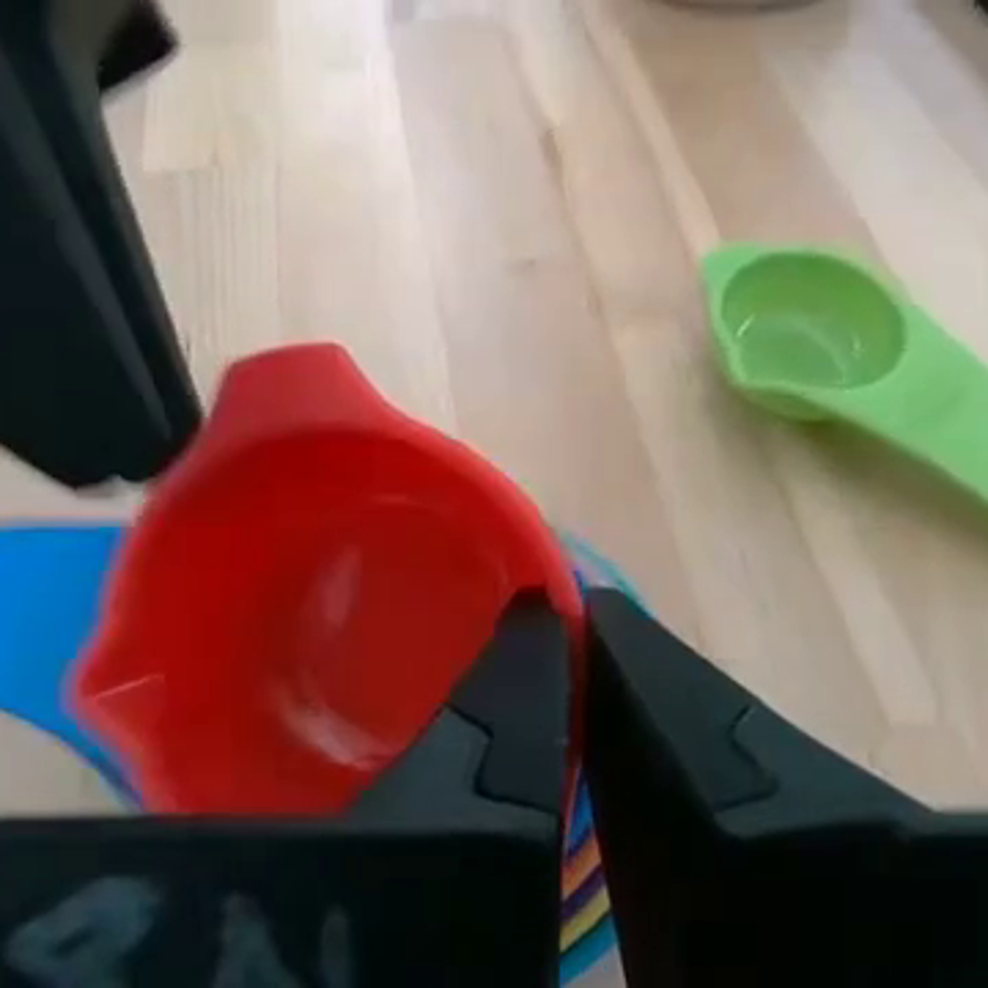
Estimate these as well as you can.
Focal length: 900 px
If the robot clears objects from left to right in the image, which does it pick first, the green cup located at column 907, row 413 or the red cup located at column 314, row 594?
the red cup
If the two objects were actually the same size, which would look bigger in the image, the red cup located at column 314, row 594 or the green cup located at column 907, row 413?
the red cup
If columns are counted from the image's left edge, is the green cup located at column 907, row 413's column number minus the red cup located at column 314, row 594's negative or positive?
positive
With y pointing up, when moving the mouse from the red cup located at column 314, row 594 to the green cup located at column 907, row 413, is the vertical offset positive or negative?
positive
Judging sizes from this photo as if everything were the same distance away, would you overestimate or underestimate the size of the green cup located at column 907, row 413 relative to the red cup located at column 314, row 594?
underestimate
